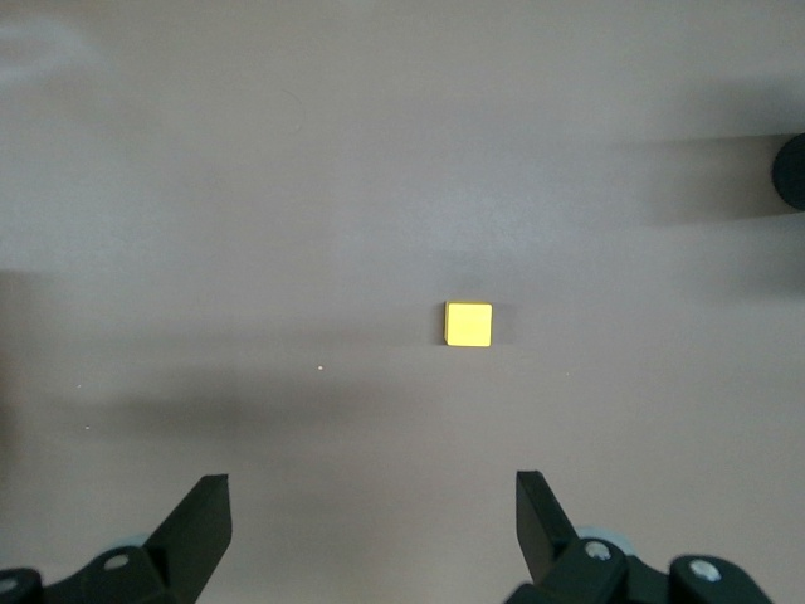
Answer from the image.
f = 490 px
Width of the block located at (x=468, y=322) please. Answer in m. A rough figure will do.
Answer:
~0.05 metres
